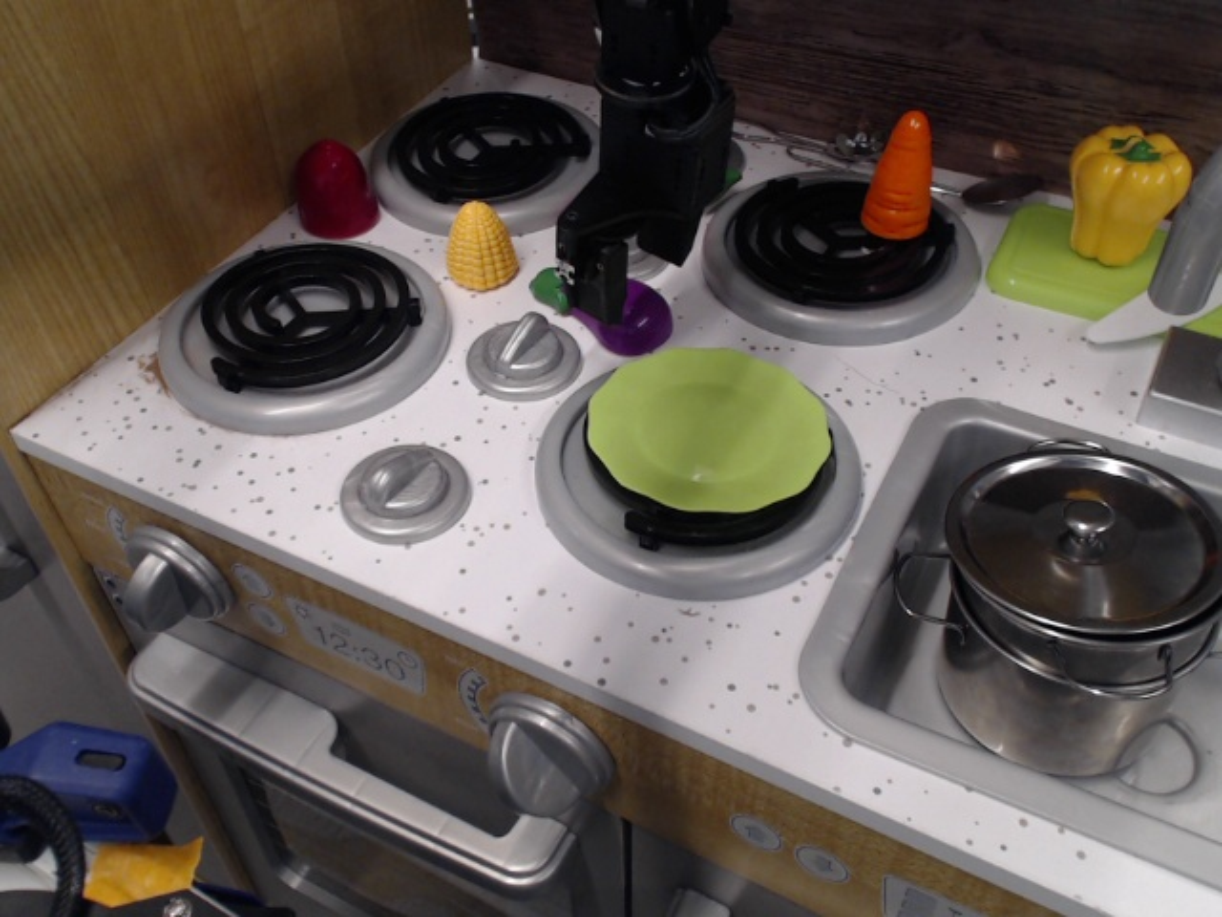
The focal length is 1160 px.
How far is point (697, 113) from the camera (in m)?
0.438
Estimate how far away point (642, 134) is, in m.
0.455
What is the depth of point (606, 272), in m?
0.480
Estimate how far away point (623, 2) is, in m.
0.423
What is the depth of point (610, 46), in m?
0.438
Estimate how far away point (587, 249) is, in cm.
47.8
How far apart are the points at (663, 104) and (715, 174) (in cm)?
4.1
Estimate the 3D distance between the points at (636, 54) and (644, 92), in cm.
1.4
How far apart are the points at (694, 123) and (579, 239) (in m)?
0.066
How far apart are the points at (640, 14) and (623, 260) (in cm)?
10.1
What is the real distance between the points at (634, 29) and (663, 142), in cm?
4.3
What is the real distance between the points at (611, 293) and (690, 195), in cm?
5.5
